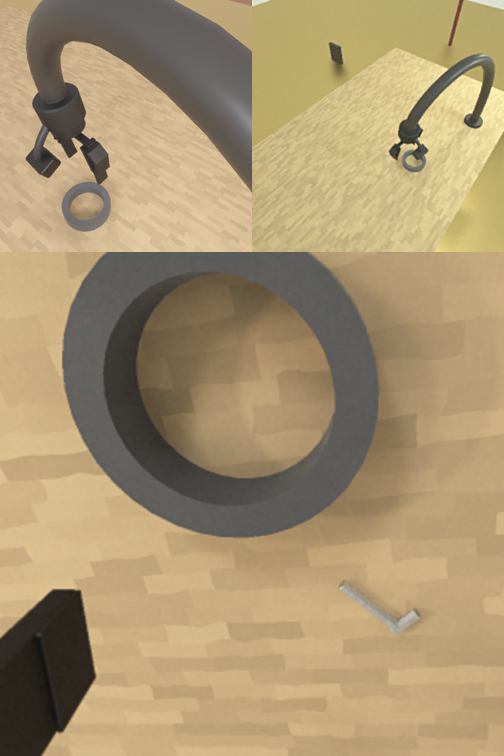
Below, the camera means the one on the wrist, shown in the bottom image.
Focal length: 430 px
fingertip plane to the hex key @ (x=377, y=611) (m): 0.085
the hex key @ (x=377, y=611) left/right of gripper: right
